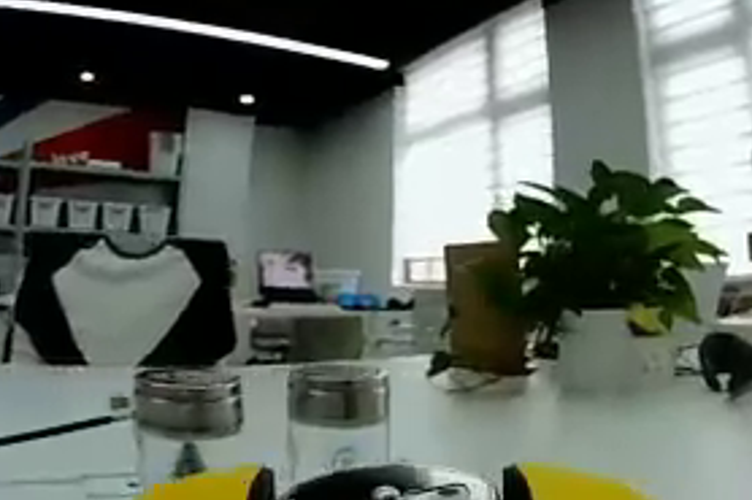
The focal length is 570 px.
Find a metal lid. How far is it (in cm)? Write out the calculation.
Pixel: (325, 393)
Edges: (288, 394), (388, 394)
Size in the image = 388 − 288 = 100 px
Real size ≈ 5.1 cm
Distance = focal length × real size / size in the image = 570 × 5.1 / 100 = 29.1 cm
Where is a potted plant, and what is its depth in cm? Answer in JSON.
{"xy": [607, 252], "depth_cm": 83.5}
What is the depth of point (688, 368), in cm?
92.3
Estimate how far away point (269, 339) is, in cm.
419.7
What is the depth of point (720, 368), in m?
0.737
